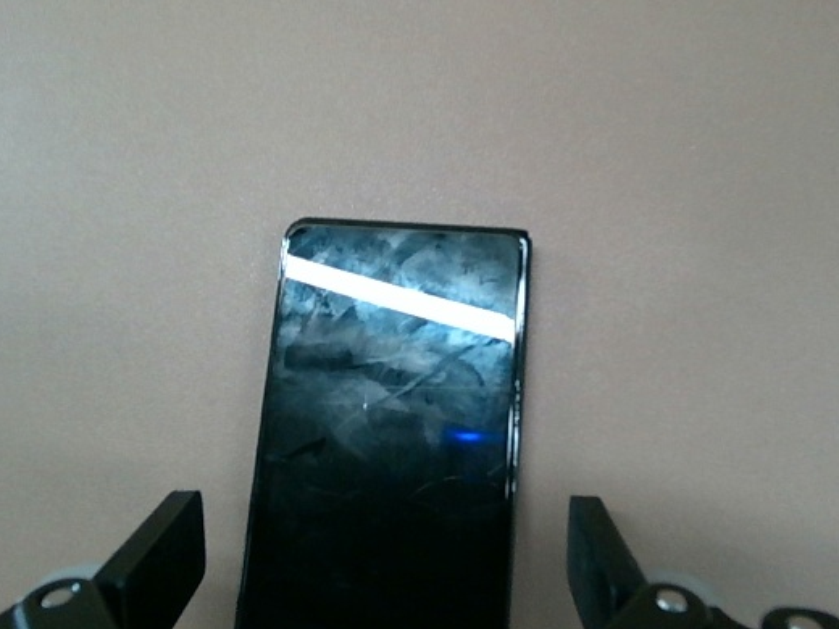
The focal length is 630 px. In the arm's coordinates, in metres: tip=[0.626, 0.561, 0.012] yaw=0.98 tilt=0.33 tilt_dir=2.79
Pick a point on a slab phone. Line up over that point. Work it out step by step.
Slab phone: at (389, 429)
Where the gripper would land: (393, 510)
Offset right in the image ~ -0.001 m
Offset up in the image ~ 0.021 m
Image right, in the arm's axes = (cos(yaw), sin(yaw)) = (cos(0.98), sin(0.98)) = (0.557, 0.830)
Image up, in the arm's axes = (-sin(yaw), cos(yaw)) = (-0.830, 0.557)
Move = offset right * image right + offset up * image up = -0.001 * (0.557, 0.830) + 0.021 * (-0.830, 0.557) = (-0.018, 0.011) m
Goal = tip + move = (0.626, 0.561) + (-0.018, 0.011) = (0.608, 0.572) m
Distance to move = sqrt((-0.018)**2 + 0.011**2) = 0.021 m
Lined up already (within 0.02 m)? 0.021 >= 0.02, so no
